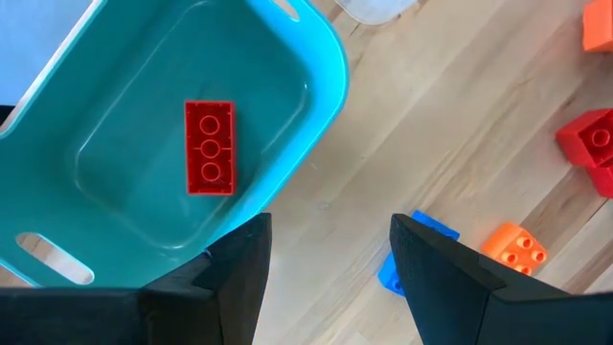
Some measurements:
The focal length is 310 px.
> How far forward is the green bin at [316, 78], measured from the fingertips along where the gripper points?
Still 12.8cm.
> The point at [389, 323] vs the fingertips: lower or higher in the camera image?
The point at [389, 323] is lower in the camera image.
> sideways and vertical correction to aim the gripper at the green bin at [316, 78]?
Slide 0.5cm to the left and 4.6cm up.
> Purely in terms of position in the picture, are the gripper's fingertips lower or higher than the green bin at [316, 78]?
The gripper's fingertips are lower in the picture.
